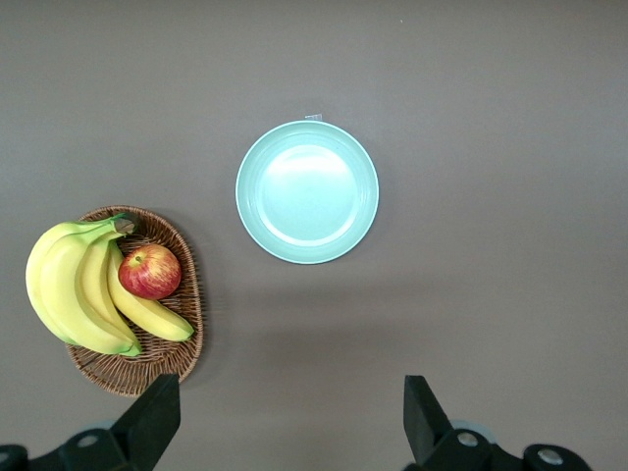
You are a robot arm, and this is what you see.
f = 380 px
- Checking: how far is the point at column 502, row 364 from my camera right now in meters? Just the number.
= 0.569
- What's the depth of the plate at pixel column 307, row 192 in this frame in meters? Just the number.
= 0.544
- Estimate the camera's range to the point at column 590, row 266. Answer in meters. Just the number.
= 0.553
